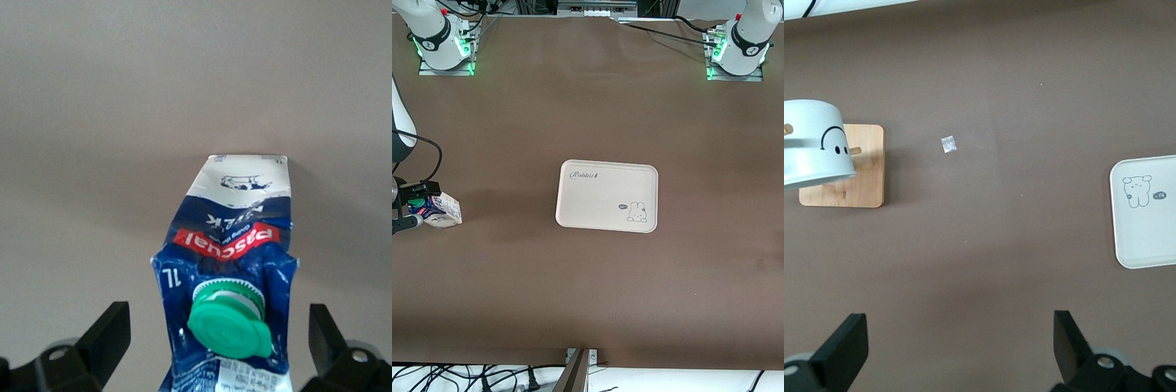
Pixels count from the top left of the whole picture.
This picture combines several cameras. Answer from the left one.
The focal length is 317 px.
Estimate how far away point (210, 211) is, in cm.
18.1
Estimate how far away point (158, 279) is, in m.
0.13
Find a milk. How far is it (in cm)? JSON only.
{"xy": [231, 276], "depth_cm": 12.9}
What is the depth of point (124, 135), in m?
0.30
